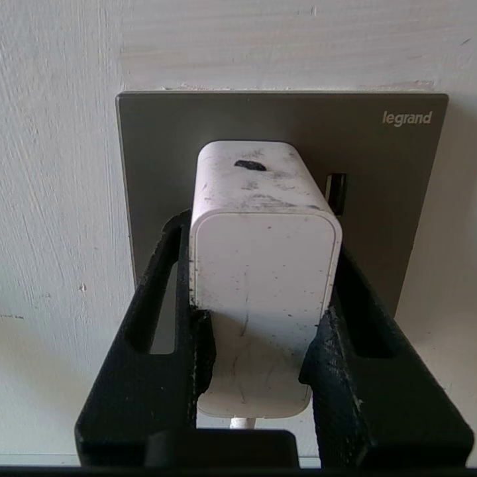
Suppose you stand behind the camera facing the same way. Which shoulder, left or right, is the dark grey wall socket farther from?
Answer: left
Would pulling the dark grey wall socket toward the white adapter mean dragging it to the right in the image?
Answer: no
